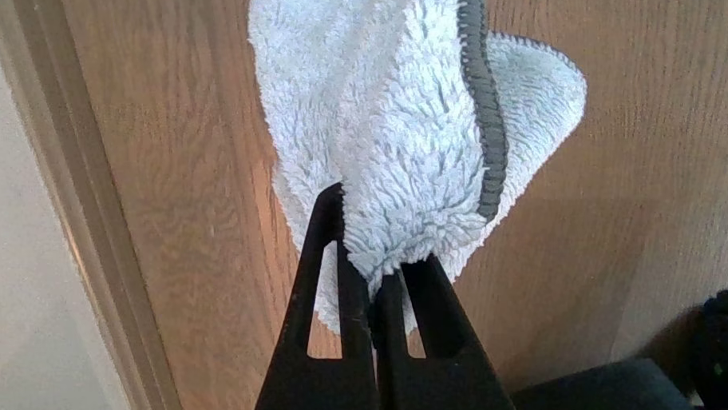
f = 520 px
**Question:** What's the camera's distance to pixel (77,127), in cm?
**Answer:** 41.8 centimetres

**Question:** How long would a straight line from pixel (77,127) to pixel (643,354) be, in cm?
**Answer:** 59.8 centimetres

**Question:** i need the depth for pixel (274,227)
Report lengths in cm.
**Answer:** 50.3 centimetres

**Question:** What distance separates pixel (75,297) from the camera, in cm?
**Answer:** 43.7 centimetres

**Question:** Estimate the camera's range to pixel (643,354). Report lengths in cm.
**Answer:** 57.4 centimetres

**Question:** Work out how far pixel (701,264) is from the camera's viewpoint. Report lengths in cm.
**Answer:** 51.8 centimetres

